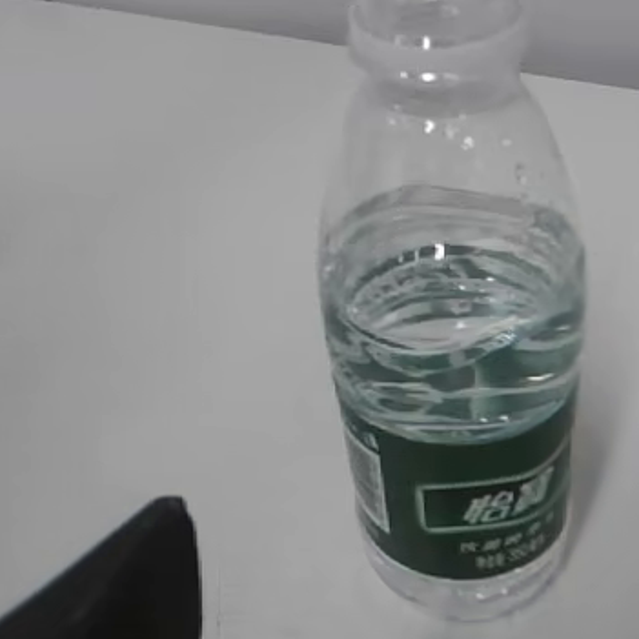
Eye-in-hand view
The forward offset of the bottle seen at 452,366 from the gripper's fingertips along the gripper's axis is 67 millimetres.
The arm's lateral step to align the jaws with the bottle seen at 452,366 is 3 millimetres right.
